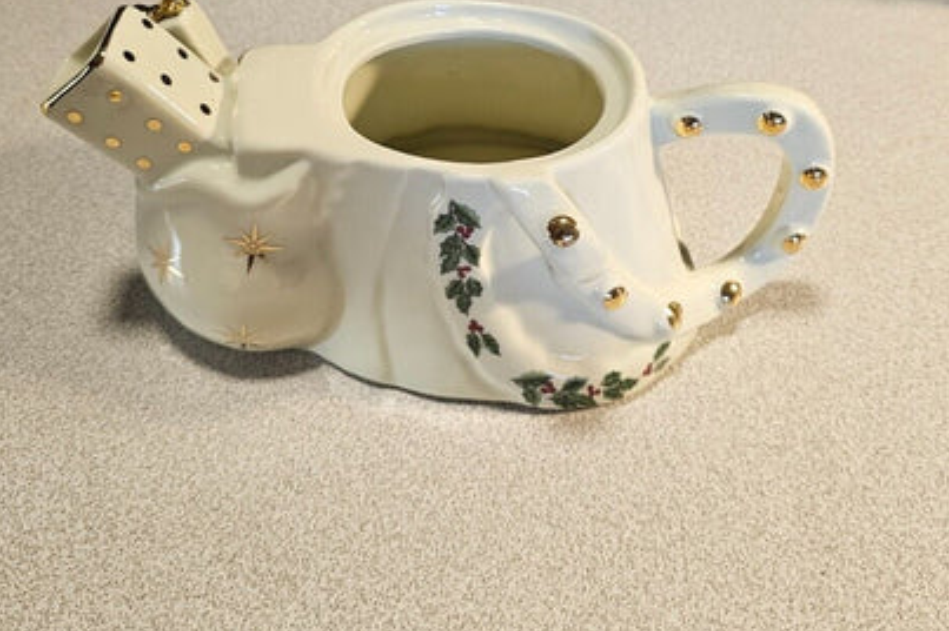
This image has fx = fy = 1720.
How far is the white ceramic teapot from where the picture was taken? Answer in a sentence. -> I'd estimate 55.9 centimeters.
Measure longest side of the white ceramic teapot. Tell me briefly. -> Maybe 25.7 centimeters.
